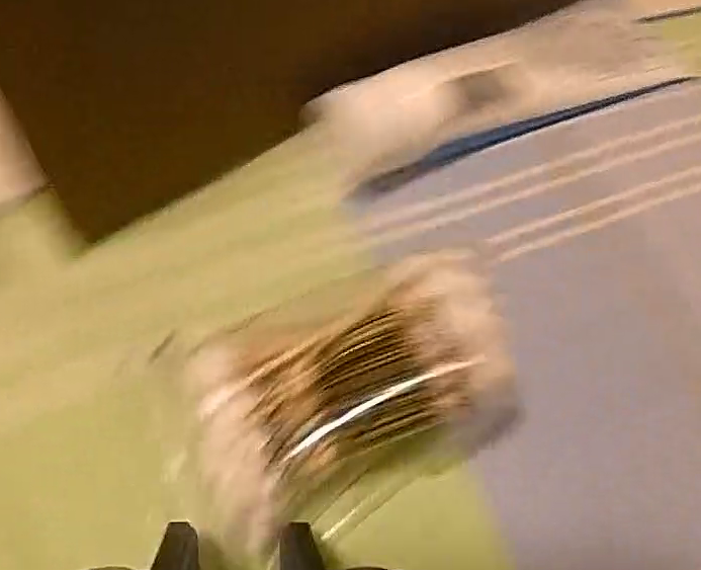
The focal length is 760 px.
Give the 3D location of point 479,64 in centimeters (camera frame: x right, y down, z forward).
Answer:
(4.0, -6.7, 22.0)

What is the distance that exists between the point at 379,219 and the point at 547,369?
0.065m

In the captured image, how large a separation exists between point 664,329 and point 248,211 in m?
0.125

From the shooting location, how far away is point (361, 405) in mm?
159

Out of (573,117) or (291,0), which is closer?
(291,0)

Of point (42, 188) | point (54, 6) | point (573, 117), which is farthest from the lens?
point (573, 117)

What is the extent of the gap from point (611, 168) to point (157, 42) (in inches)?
5.61

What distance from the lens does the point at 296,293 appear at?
0.207 m

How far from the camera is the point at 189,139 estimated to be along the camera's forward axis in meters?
0.210

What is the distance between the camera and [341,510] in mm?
176

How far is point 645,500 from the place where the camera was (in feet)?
0.580

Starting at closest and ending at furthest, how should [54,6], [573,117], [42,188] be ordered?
[54,6] < [42,188] < [573,117]

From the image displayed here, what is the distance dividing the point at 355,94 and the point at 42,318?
10.9 cm

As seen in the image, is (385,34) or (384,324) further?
(385,34)

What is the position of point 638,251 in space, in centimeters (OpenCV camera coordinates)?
(8.6, -1.1, 21.5)

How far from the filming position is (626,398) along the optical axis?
191mm

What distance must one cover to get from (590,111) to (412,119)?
7.3 cm

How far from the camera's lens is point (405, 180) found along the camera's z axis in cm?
22.7

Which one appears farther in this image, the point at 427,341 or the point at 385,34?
the point at 385,34

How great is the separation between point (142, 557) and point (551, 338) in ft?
0.395

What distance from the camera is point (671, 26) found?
0.880ft

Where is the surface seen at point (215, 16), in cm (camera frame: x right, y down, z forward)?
(-3.2, -6.9, 18.3)

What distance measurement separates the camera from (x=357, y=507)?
0.176m
